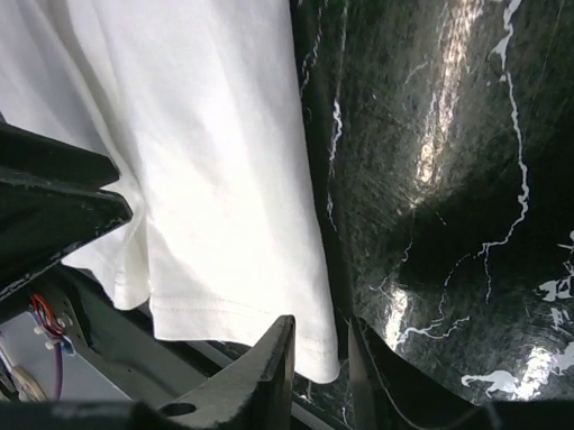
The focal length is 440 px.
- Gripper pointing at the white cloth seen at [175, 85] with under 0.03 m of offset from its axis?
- nope
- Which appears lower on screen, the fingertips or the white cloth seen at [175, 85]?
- In the picture, the fingertips appear lower than the white cloth seen at [175, 85].
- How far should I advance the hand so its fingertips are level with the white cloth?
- Around 0.07 m forward.
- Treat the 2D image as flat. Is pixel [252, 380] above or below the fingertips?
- Pixel [252, 380] appears below the fingertips in the 2D image.
